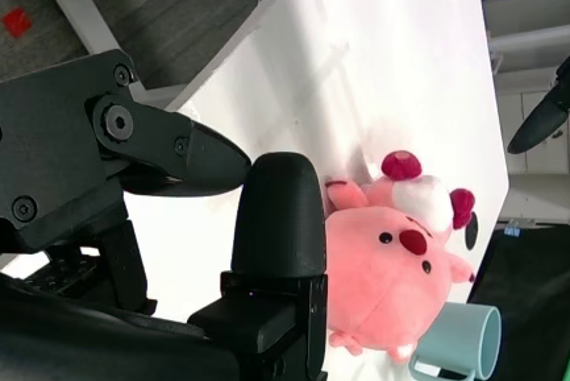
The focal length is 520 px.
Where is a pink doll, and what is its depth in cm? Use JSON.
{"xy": [392, 270], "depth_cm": 39.8}
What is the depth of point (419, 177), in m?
0.462
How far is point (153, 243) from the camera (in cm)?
32.7
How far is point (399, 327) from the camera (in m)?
0.406
